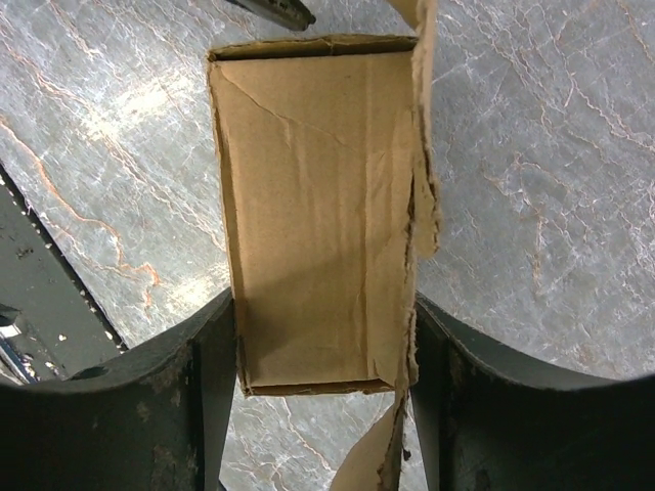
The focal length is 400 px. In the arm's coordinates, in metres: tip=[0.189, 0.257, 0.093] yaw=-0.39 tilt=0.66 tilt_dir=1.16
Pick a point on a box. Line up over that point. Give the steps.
Box: pixel (321, 120)
Spot straight below the gripper: (319, 295)
Offset right in the image ≈ 0.001 m
Offset up in the image ≈ 0.060 m
Image right, in the arm's axes = (cos(yaw), sin(yaw)) = (cos(-0.39), sin(-0.39)) = (0.925, -0.380)
Image up, in the arm's axes = (-sin(yaw), cos(yaw)) = (0.380, 0.925)
Move = offset right × image right + offset up × image up = 0.001 × (0.925, -0.380) + 0.060 × (0.380, 0.925) = (0.024, 0.055) m
Target = tip + move = (0.189, 0.257) + (0.024, 0.055) = (0.213, 0.312) m
Length of the move = √(0.024² + 0.055²) = 0.060 m
Lined up to begin with (within 0.02 m)? 0.060 ≥ 0.02, so no
